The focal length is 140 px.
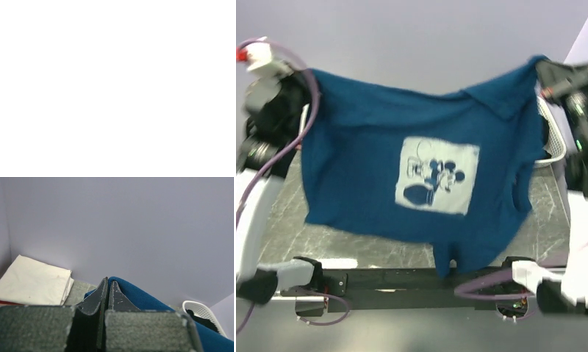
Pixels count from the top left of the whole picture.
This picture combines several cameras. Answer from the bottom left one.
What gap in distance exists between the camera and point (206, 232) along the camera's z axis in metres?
0.574

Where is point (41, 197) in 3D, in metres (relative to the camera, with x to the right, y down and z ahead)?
(-0.266, -0.239, 0.500)

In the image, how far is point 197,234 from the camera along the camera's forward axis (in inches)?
22.86

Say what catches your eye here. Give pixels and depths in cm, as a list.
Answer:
- white lattice basket (199, 310): 89.2 cm
- cream-white folded shirt (33, 282): 59.6 cm

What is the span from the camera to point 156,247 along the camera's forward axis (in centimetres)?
62.7

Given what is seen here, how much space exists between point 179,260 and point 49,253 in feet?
2.006

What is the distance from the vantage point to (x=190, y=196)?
484 mm

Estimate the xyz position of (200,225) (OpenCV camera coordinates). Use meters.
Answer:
(0.330, -0.157, 0.553)

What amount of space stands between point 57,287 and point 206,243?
2.204ft

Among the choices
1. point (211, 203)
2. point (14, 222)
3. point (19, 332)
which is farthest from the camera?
point (14, 222)

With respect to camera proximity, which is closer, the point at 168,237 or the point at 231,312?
the point at 168,237

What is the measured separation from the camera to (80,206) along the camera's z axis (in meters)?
0.517

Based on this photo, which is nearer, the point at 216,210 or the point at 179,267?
the point at 216,210

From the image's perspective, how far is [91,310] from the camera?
0.071 meters

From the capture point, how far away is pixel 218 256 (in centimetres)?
65.5

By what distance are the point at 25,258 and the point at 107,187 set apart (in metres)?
0.495

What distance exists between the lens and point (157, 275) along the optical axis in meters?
0.745

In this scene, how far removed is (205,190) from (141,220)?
226mm
